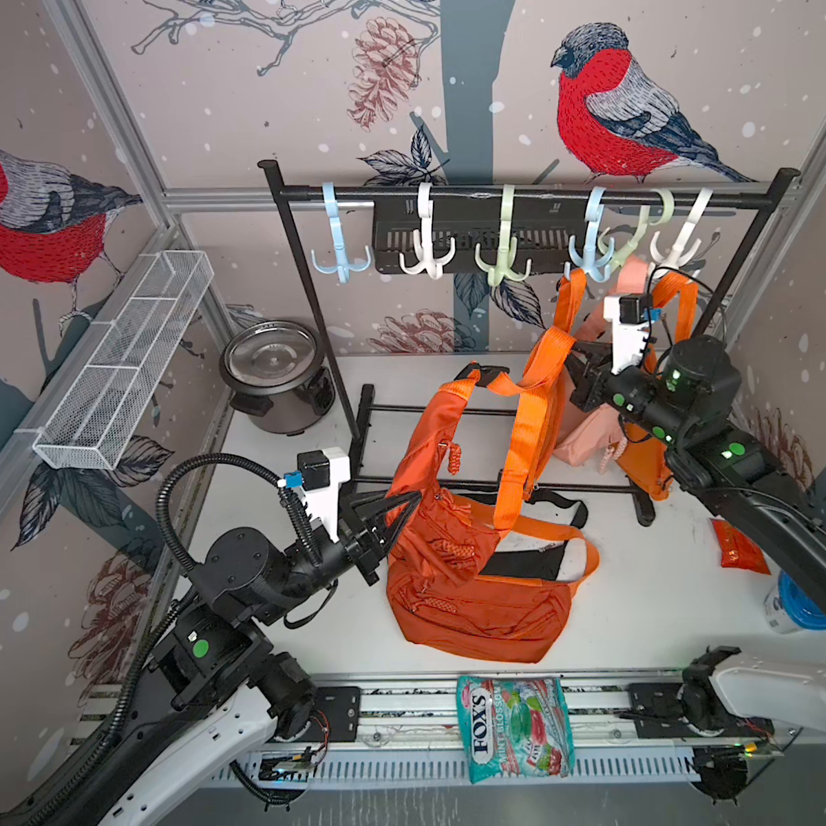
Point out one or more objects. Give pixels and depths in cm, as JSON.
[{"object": "black clothes rack", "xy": [725, 187], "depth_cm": 93.6}, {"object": "steel rice cooker", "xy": [277, 374], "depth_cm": 98.4}]
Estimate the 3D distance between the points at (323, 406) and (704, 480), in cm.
76.1
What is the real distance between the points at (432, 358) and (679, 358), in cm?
81.3
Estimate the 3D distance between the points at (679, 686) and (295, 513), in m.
0.655
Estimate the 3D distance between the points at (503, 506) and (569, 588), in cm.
22.8
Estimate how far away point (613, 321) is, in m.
0.582
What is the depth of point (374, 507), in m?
0.540
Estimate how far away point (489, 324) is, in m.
1.222
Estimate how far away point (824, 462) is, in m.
0.885
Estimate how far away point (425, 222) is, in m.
0.661
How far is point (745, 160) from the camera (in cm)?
91.0
